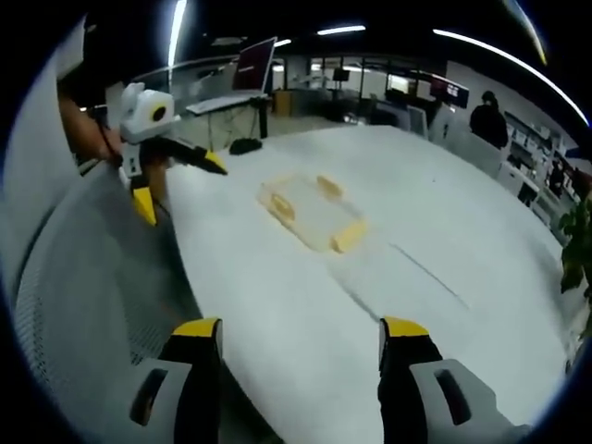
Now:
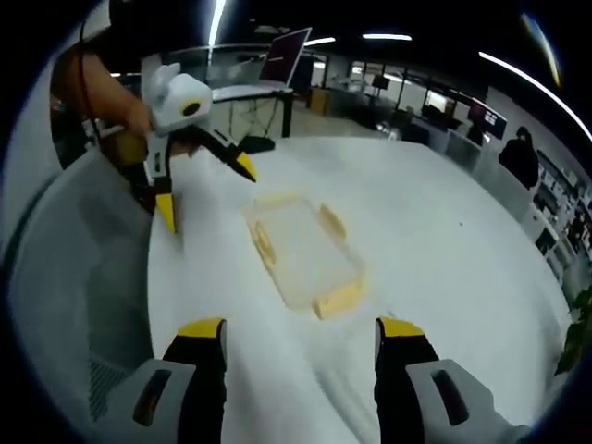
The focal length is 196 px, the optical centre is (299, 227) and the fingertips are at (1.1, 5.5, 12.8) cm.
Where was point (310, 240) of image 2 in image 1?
[314, 202]
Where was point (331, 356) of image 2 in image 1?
[355, 277]
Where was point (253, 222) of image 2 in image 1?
[268, 196]
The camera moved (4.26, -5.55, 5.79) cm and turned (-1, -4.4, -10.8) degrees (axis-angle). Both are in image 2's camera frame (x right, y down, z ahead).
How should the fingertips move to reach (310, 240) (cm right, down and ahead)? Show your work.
Match in image 1: (314, 202)
Lens distortion: small
Without the rotation = (314, 202) rotated by (1, 4.4, 10.8) degrees = (334, 203)
Parallax in y = 203 - 240 = -37 px
Pixels from centre = 203 - 227 = -24 px
Depth = (focal length * move down - pixels from centre * move ahead) / parallax = (196 * (-5.55) - (-24) * 5.79) / (-37) = (-1087.8 - (-138.96)) / (-37) = -948.84 / (-37) = 25.6 cm
Right of the camera = (x - centre x) * depth / focal length = (310 - 299) * 25.6 / 196 = 1.4 cm
Down from the camera = (y - centre y) * depth / focal length = (240 - 227) * 25.6 / 196 = 1.7 cm
From the fingertips = (right, down, depth) - fingertips = (1.4, 1.7, 25.6) - (1.1, 5.5, 12.8) = (0.3, -3.8, 12.8) cm
Between the fingers? no
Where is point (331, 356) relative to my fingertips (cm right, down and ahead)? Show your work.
Match in image 1: (355, 277)
Lens distortion: too large to triangulate
Estimated depth: about 15.8 cm
Right of the camera: about 3.1 cm
Down from the camera: about 12.5 cm
From the fingertips = (right, down, depth) - fingertips = (3.1, 12.5, 15.8) - (1.1, 5.5, 12.8) = (2.0, 7.0, 3.0) cm
Between the fingers? no
